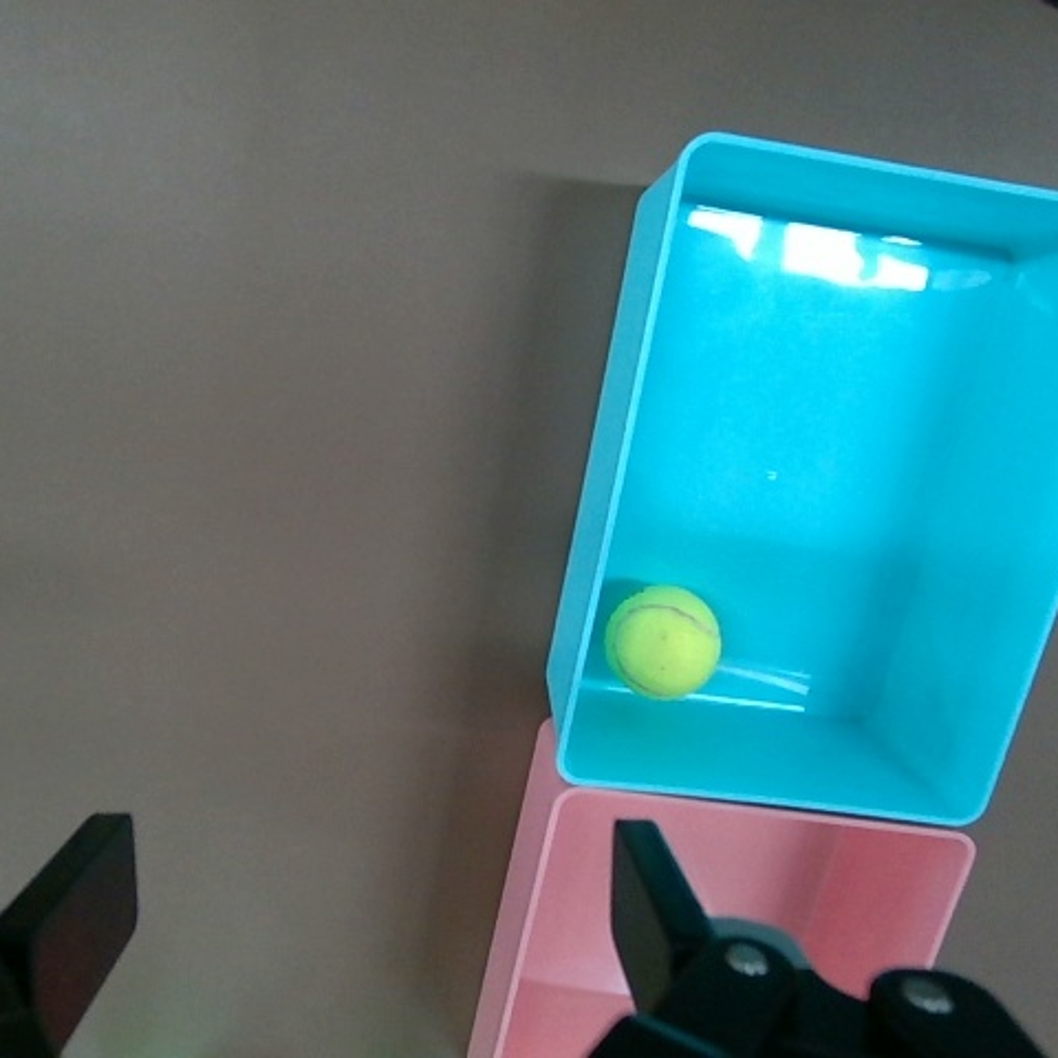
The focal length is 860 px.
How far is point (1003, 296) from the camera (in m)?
0.484
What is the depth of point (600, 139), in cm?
45.7
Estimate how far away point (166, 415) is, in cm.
48.7
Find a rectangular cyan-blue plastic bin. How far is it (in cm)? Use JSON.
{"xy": [865, 402], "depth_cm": 49.8}
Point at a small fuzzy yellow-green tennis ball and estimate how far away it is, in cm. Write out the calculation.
Location: (664, 633)
Edge pixels: (607, 642), (719, 642)
Apparent size = 719 - 607 = 112 px
True size ≈ 6.2 cm
Depth = focal length * true size / apparent size = 860 * 6.2 / 112 = 47.6 cm
